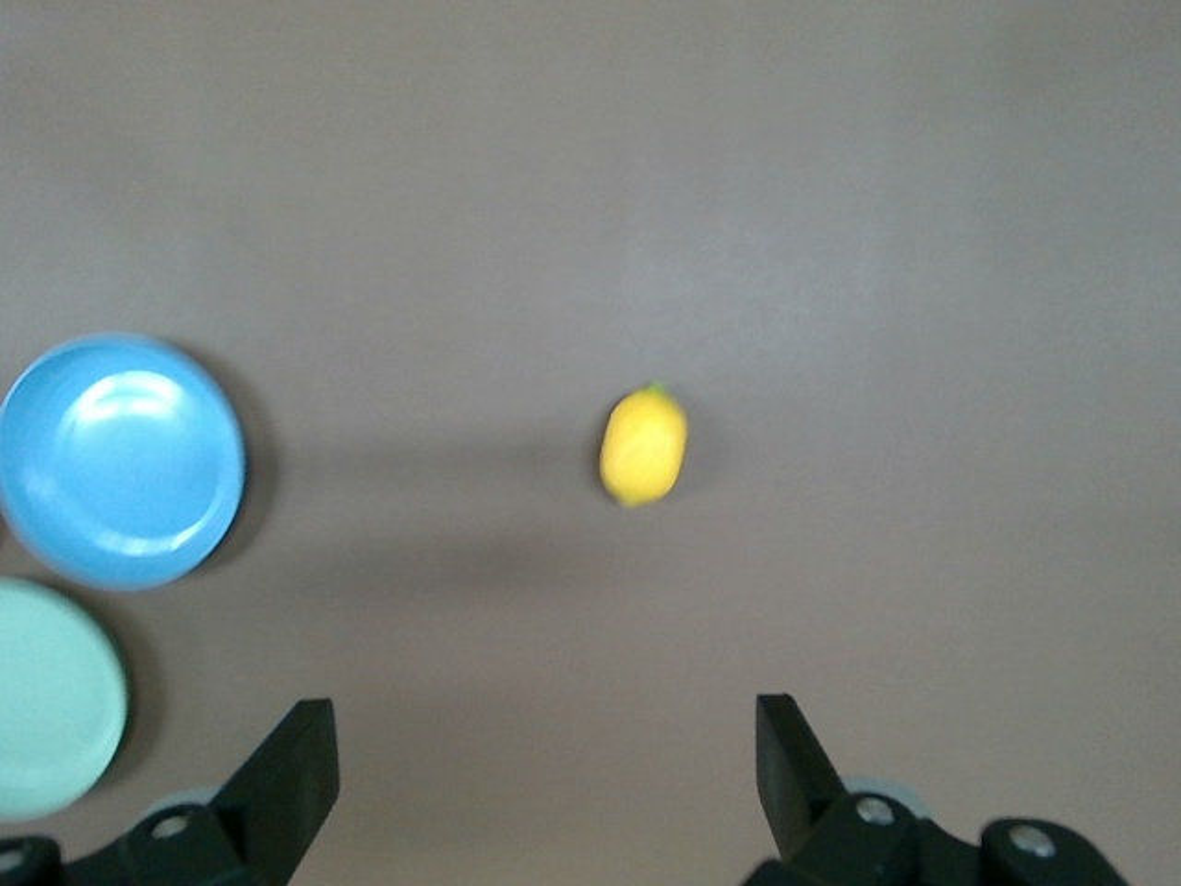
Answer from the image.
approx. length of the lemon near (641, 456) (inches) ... 3.5
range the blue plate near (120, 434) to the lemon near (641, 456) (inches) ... 16.7
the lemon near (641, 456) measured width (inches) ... 2.3
